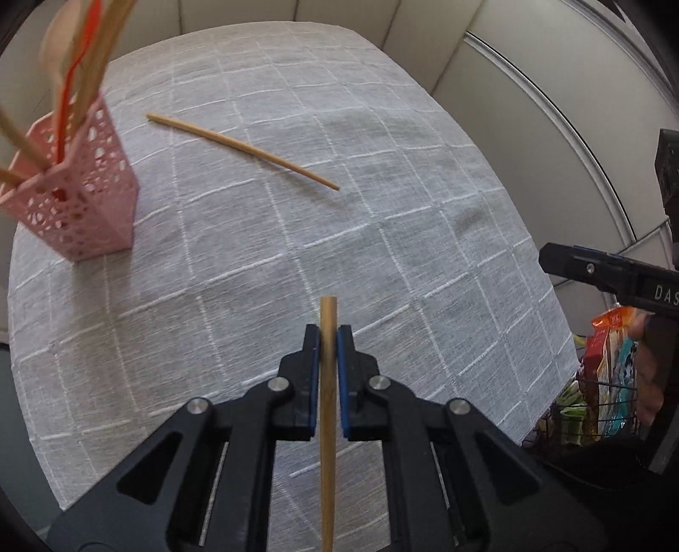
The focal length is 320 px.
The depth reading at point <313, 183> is 20.2 centimeters.
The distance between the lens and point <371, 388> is 7.0 centimeters.
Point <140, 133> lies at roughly 19.1 centimeters from the camera.
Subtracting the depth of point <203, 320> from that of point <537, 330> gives 4.9 centimeters.
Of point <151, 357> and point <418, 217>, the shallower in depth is point <151, 357>.
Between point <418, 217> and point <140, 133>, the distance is 28.5 centimeters.
